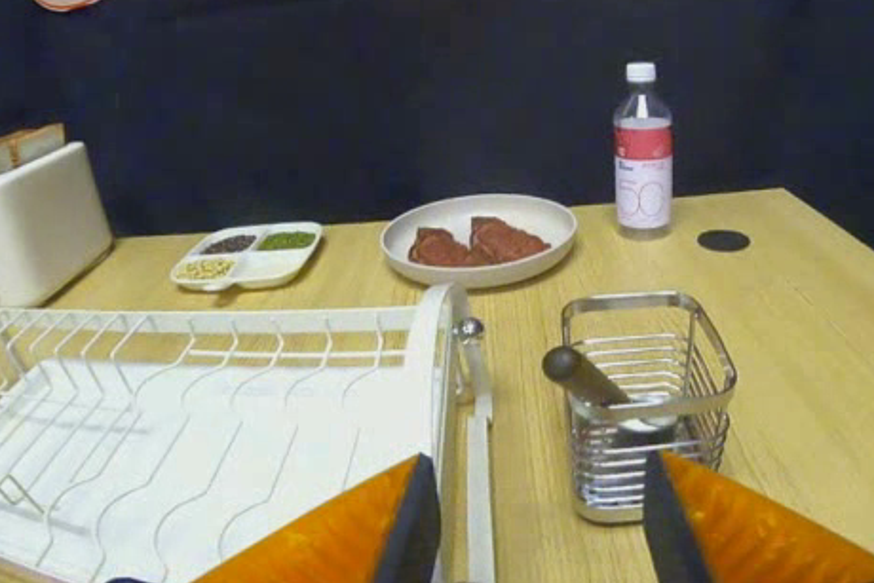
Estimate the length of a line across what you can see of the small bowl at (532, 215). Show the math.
Physical size ≈ 19.1 cm
Opposite edges: (380, 242), (572, 242)
Size in pixels = 572 - 380 = 192 px
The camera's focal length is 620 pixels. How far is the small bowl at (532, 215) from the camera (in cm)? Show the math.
Distance = focal length · physical size / size in pixels = 620 · 19.1 / 192 = 61.7 cm
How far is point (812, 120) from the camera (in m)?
0.745
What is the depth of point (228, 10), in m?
0.687
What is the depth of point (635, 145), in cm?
58.4
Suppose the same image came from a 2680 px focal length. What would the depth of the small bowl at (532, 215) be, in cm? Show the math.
Distance = focal length · physical size / size in pixels = 2680 · 19.1 / 192 = 266.6 cm
